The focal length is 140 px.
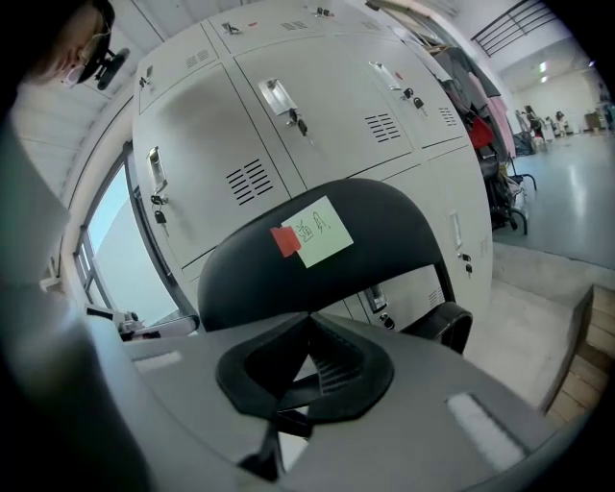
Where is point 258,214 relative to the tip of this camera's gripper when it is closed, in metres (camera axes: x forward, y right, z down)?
(0.126, -0.079, -0.099)

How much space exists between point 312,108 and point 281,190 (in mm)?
174

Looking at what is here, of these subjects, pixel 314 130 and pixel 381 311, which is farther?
pixel 381 311

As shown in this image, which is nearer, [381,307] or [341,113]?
[341,113]

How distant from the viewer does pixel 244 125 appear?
0.207m

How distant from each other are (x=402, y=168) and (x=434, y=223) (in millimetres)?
149

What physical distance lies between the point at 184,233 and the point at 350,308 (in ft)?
1.161

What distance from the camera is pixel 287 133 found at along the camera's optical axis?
0.218 metres

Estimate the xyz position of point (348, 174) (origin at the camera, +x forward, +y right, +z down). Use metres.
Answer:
(0.240, 0.067, -0.120)

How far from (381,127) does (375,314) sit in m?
0.397

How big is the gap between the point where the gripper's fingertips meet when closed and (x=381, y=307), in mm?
255

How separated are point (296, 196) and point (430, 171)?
0.313 m

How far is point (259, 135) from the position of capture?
0.701 ft

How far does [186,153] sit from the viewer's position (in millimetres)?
200

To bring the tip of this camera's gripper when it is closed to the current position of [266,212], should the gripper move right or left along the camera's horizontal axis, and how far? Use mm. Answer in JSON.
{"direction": "left", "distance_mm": 65}

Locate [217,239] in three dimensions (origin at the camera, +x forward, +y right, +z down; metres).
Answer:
(0.229, -0.163, -0.004)

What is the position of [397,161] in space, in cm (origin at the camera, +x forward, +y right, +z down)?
(24.6, 17.5, -16.2)

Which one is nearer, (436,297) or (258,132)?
(258,132)

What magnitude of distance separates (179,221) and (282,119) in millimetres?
267

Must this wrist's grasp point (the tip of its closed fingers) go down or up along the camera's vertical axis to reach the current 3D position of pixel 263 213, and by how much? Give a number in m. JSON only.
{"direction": "up", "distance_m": 0.100}

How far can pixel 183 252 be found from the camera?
0.223 metres

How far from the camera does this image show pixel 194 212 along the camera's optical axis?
21.8 cm

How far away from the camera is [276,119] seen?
0.212 m

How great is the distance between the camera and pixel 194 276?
231 millimetres

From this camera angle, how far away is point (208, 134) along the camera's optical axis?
20.0 centimetres
